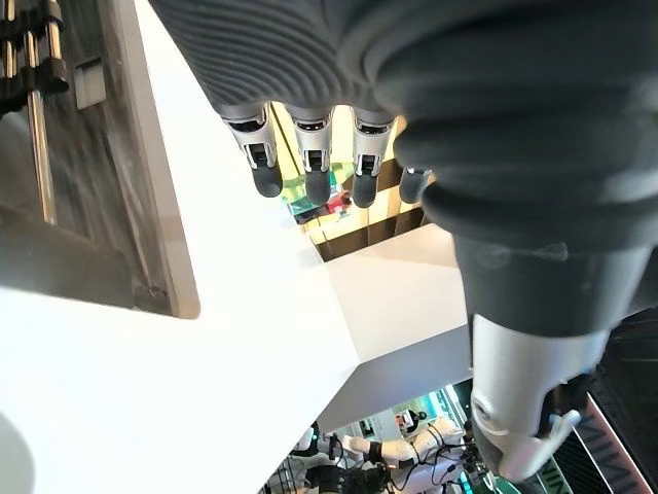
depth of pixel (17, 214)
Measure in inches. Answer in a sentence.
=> The depth of pixel (17, 214) is 4.7 inches.
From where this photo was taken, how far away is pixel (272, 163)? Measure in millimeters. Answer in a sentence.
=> The range from the camera to pixel (272, 163) is 157 millimeters.
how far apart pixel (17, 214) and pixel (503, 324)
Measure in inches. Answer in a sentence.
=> Going straight from pixel (17, 214) to pixel (503, 324) covers 6.5 inches.
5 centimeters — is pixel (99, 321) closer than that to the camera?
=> Nope
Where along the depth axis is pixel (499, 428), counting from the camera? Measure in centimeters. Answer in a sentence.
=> In camera coordinates, pixel (499, 428) has a depth of 9.2 centimeters.
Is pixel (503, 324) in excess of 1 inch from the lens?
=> Yep
